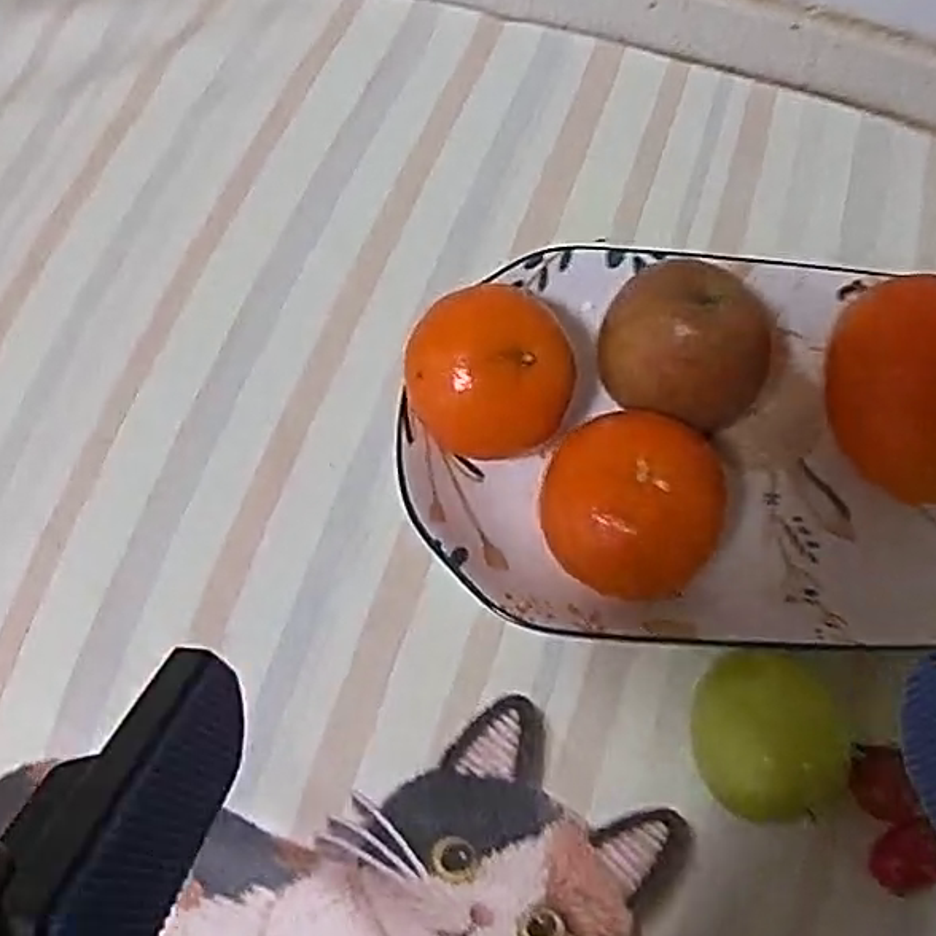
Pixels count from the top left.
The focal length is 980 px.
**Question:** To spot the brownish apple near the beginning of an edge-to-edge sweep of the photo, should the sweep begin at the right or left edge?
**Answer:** right

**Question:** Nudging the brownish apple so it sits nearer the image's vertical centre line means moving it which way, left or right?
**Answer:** left

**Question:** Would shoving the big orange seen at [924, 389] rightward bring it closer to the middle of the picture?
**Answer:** no

